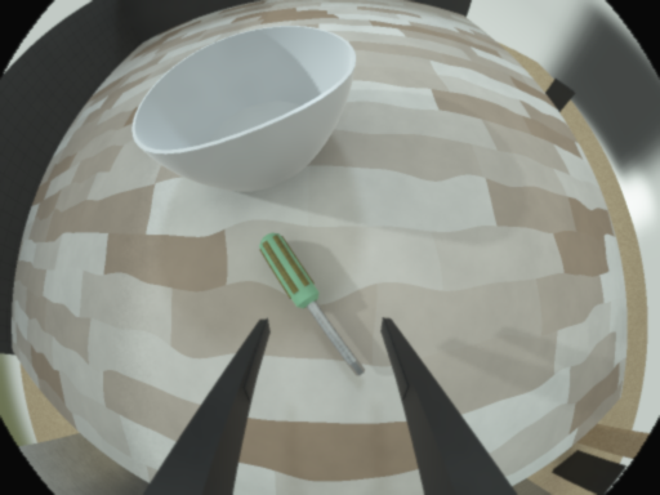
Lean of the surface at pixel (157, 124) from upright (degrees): 11
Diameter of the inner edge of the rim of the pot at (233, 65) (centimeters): 17
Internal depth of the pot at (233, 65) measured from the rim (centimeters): 8
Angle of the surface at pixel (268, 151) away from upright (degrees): 9
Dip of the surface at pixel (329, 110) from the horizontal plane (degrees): 83
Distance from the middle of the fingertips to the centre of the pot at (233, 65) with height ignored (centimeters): 18
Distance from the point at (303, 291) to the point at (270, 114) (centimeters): 19
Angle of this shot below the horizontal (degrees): 73
